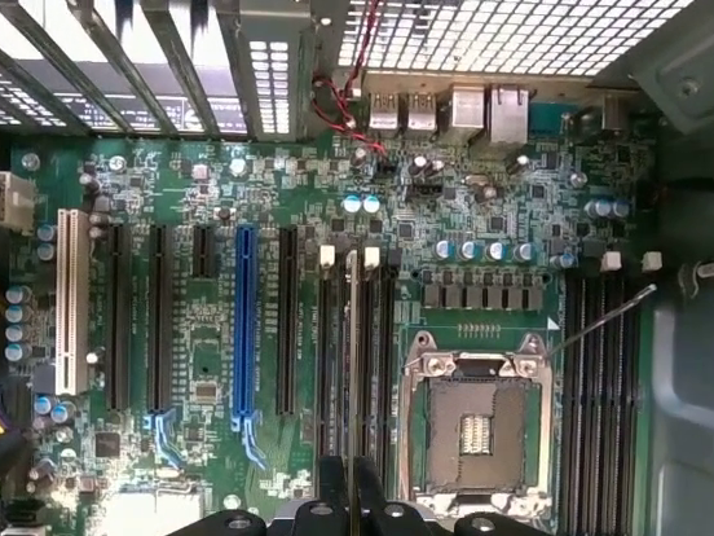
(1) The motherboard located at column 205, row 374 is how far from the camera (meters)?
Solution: Approx. 0.25 meters
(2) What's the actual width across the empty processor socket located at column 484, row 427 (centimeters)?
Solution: Approx. 5 centimeters
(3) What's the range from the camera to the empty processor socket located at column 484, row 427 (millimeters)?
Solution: Approx. 254 millimeters
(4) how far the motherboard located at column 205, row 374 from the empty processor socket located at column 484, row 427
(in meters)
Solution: Approx. 0.14 meters
